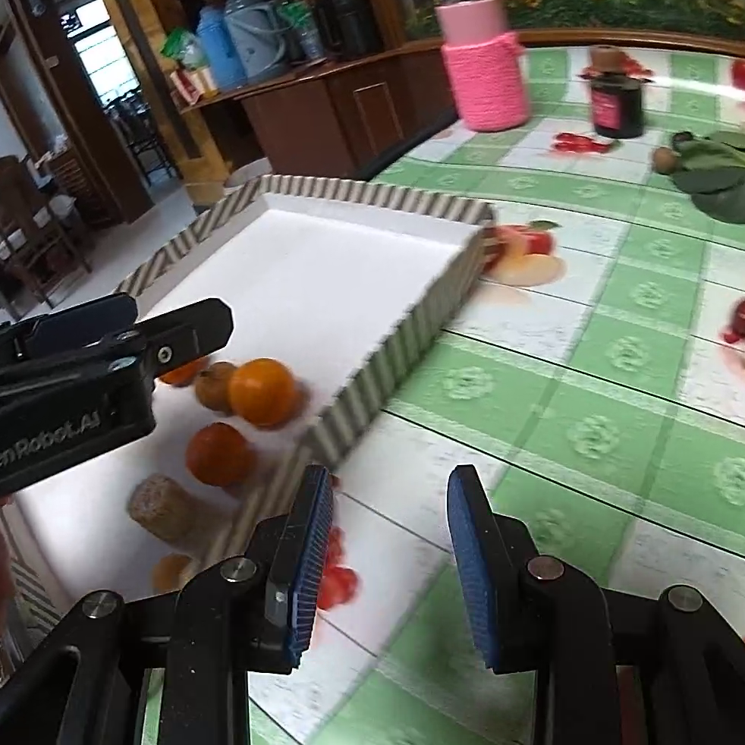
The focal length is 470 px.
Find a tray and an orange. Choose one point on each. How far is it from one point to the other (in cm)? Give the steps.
Tray: pixel (341, 280), depth ≈ 30.7 cm
Orange: pixel (265, 397), depth ≈ 22.1 cm
Difference in the image plane ≈ 7.7 cm
Depth difference = 30.7 - 22.1 = 8.6 cm
Distance = √(difference in the image plane² + depth difference²) = √(7.7² + 8.6²) = 11.5 cm
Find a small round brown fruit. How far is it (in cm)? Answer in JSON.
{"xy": [211, 386], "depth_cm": 23.5}
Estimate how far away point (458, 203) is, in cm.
28.1
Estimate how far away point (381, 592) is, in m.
0.165
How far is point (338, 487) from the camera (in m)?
0.205
